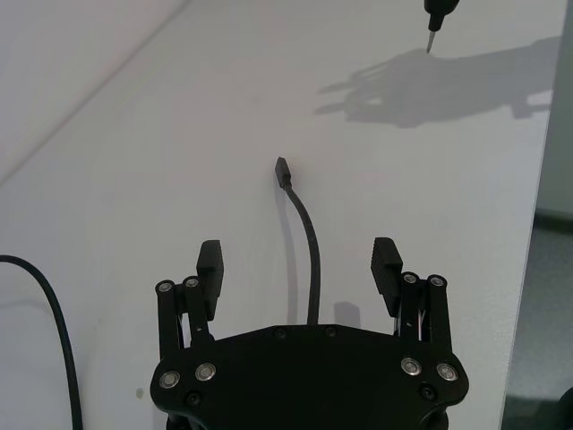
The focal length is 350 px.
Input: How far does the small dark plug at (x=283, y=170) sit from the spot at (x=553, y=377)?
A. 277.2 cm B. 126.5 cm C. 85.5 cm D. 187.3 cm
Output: C. 85.5 cm
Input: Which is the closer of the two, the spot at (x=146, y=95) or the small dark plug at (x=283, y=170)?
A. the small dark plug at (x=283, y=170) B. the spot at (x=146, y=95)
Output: A. the small dark plug at (x=283, y=170)
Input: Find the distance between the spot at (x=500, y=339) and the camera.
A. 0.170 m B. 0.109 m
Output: A. 0.170 m
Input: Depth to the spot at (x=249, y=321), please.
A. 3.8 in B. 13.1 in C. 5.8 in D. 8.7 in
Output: D. 8.7 in
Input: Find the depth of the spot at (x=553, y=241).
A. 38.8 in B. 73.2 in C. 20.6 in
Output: A. 38.8 in
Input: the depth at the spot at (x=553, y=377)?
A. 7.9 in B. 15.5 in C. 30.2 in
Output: C. 30.2 in
